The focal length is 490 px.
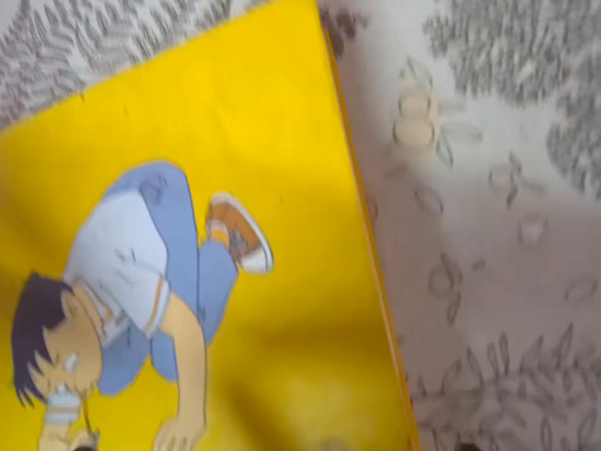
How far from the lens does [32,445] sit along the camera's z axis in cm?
14.0

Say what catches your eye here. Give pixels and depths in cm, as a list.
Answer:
- cover (189,133): 13.2 cm

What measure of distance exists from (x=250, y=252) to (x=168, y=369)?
1.44 inches

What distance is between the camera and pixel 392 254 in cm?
13.1

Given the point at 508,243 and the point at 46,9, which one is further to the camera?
the point at 46,9

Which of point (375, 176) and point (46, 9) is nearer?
point (375, 176)

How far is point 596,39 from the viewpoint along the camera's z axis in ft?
0.40

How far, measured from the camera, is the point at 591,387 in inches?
4.50

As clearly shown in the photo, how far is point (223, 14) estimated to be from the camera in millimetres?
156

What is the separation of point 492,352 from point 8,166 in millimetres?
153

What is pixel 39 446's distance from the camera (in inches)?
5.50

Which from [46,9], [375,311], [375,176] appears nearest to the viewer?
[375,311]

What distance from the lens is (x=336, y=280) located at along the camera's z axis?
115 millimetres

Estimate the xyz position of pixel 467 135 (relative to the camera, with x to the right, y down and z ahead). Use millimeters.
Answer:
(43, -22, 129)

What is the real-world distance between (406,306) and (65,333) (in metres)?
0.10

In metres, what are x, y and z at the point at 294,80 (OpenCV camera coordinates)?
(-0.002, -0.034, 0.122)

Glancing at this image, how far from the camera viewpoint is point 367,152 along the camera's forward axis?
0.446ft
